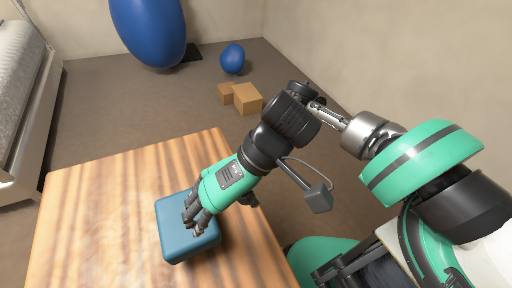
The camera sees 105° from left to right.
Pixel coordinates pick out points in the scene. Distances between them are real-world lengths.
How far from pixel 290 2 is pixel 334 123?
2.642 meters

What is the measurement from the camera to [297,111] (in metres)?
0.240

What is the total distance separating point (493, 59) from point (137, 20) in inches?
100.34

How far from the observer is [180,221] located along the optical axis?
430 millimetres

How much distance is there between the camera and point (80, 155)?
154.9 centimetres

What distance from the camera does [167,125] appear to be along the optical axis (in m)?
1.827

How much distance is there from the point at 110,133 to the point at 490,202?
2.155 m

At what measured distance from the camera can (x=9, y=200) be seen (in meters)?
1.161

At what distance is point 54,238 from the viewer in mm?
482

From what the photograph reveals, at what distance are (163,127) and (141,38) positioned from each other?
0.863 m

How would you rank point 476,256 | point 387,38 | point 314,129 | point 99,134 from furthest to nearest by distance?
point 99,134
point 387,38
point 476,256
point 314,129

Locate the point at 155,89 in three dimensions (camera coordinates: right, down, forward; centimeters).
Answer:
(-110.0, -59.7, 215.8)

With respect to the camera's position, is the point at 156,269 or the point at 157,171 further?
the point at 157,171

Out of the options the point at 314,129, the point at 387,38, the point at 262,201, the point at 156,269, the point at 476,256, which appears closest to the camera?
the point at 314,129

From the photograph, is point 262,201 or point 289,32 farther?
point 289,32

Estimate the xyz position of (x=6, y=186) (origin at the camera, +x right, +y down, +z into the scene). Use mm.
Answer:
(-1390, 237, 1099)

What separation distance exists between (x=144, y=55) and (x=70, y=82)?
905 mm

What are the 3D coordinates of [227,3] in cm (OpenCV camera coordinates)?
(-39.2, -193.4, 271.4)

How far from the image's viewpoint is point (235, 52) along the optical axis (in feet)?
7.267

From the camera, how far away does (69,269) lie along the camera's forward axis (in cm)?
44.5

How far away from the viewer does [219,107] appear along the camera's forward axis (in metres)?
2.049

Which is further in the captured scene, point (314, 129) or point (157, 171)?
point (157, 171)

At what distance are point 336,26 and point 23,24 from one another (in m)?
2.883
